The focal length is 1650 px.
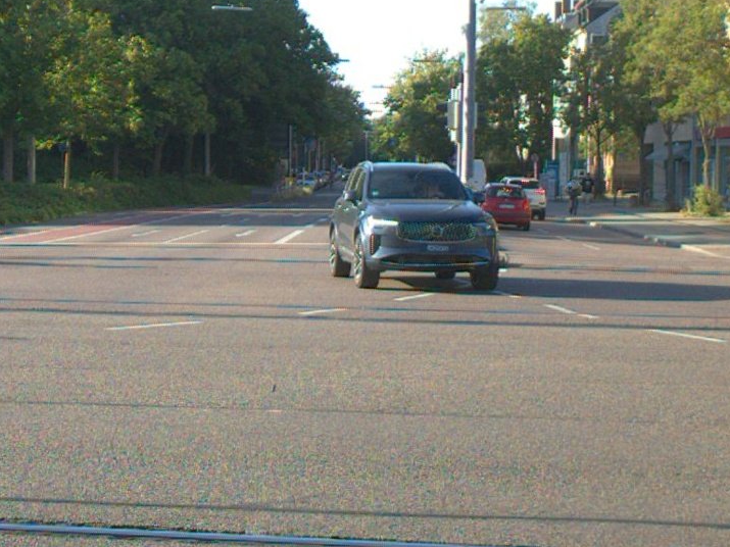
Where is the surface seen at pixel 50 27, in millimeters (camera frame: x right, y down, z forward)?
(-11983, -8955, 61913)

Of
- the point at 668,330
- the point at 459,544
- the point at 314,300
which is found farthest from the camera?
the point at 314,300

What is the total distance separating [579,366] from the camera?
13307mm

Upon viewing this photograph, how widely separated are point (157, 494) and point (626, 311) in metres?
13.2

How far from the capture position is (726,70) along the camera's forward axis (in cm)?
6391

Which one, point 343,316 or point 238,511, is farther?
point 343,316

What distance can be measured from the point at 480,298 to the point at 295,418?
1167 cm

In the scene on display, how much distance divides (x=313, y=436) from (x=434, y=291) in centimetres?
1340

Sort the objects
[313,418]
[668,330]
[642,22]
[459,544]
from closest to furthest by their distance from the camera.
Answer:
[459,544], [313,418], [668,330], [642,22]

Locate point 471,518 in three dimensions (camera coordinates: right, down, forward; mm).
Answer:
(460, 1032, 7512)

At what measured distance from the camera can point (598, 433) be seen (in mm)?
9702

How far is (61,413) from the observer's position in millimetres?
9907

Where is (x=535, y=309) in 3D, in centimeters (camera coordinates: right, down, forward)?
(202, 40, 2020)

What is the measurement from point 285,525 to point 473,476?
1.40 metres

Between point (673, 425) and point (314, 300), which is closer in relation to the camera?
point (673, 425)

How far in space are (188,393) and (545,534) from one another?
4130 millimetres

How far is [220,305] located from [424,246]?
4598 mm

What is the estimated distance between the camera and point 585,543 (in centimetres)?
714

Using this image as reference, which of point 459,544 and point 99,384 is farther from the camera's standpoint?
point 99,384

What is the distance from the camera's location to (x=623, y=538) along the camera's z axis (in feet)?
23.5

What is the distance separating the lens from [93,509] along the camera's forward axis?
7.41 m

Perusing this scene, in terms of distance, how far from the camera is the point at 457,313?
19.3 meters

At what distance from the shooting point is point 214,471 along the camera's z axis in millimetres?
8246
